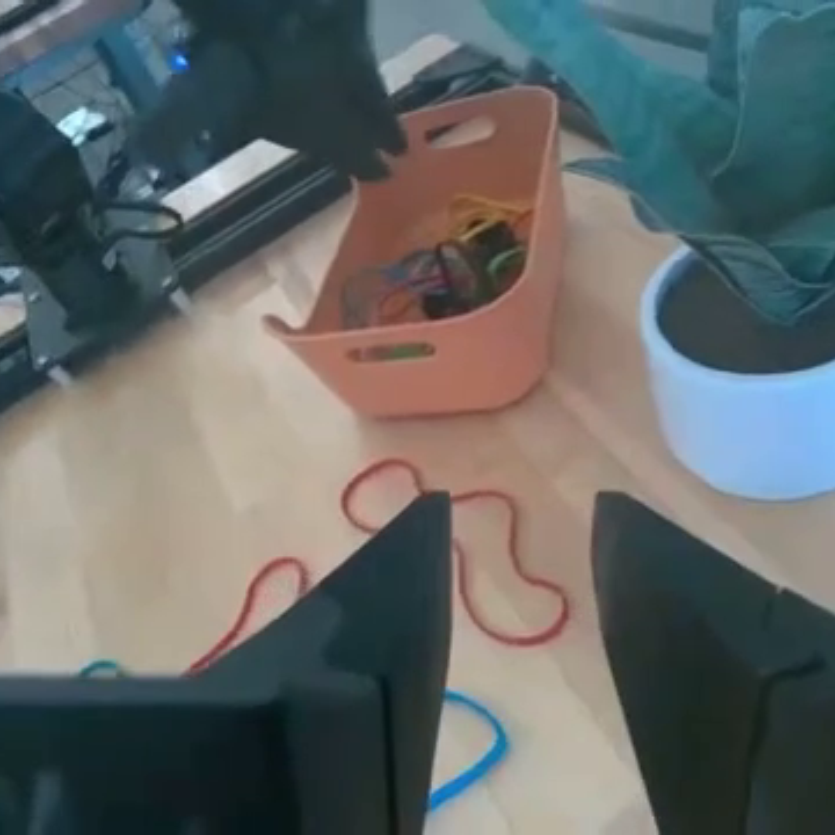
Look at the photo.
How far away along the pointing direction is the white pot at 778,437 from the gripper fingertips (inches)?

6.7 in in the pointing direction.

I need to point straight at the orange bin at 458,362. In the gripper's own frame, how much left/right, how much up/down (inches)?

Go 0.2 in left and 2.0 in down.

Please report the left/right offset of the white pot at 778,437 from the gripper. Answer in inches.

About 4.6 in right.

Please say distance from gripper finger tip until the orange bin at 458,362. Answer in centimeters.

Around 26.0 cm, I'd say.

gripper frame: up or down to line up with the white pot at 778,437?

It's down.

